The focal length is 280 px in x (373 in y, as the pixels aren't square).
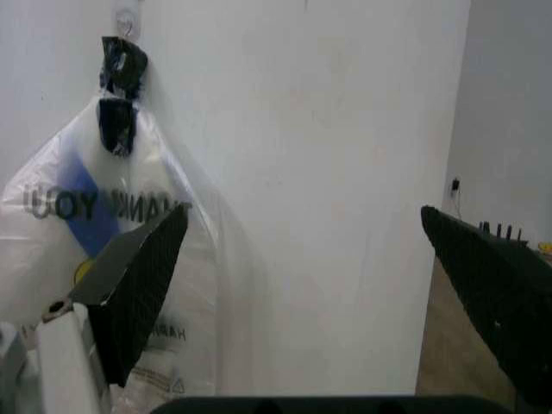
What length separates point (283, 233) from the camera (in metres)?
0.448

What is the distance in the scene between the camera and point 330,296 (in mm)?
464

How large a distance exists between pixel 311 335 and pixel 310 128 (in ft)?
0.846

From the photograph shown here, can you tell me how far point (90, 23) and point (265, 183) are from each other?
307 mm

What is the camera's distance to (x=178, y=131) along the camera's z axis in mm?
423

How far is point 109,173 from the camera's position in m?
0.414

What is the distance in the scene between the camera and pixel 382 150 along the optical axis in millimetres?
435

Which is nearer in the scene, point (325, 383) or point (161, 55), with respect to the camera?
point (161, 55)

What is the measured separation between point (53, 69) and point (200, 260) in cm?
30.4

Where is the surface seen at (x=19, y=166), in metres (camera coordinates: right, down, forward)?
(-0.391, -0.049, 0.426)

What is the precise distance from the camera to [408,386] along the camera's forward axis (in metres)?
0.492

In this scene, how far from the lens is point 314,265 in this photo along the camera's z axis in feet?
1.496

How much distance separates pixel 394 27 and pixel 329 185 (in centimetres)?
19.8

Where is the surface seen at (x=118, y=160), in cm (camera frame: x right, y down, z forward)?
(-22.9, -5.3, 41.0)

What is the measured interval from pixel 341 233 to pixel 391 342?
17.3 cm

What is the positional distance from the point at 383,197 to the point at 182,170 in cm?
31.2

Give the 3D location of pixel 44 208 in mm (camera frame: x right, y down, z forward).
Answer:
(-313, -1, 377)

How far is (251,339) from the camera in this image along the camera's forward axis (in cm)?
47.0

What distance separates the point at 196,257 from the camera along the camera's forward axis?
1.315 ft

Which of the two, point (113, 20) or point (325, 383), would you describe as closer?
point (113, 20)

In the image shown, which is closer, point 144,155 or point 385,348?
point 144,155
